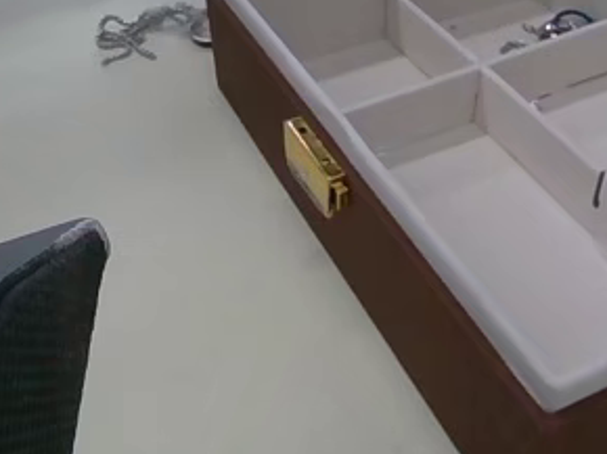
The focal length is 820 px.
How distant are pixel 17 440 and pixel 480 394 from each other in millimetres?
149

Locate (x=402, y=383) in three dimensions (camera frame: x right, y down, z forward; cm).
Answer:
(3.0, 4.7, 24.8)

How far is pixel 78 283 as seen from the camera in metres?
0.093

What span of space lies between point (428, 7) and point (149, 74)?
129 mm

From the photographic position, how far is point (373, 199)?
0.762 ft

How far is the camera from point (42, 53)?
0.384 m

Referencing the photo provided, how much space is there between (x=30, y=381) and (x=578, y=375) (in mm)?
136

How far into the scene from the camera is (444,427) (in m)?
0.235

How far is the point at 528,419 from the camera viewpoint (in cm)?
18.5

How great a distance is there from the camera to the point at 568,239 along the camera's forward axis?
0.277 m

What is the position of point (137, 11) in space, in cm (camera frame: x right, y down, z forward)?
(-8.4, -10.8, 40.8)

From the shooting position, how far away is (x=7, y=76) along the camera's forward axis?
14.62 inches

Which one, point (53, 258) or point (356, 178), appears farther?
point (356, 178)

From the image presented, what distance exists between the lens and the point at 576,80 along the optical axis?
1.081 ft

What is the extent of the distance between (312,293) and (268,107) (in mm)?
70

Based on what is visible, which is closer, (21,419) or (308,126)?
(21,419)

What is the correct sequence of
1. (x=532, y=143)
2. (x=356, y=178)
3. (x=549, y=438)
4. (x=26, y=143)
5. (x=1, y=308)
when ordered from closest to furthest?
(x=1, y=308) → (x=549, y=438) → (x=356, y=178) → (x=532, y=143) → (x=26, y=143)

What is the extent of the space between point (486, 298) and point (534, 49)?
0.152 m

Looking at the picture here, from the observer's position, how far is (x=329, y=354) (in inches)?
10.11

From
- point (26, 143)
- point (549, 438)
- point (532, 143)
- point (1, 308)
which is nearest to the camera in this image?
point (1, 308)

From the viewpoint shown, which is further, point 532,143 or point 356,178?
point 532,143

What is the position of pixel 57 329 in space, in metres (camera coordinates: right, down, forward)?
(-0.026, 0.011, 0.086)

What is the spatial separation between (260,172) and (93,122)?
8.0 cm
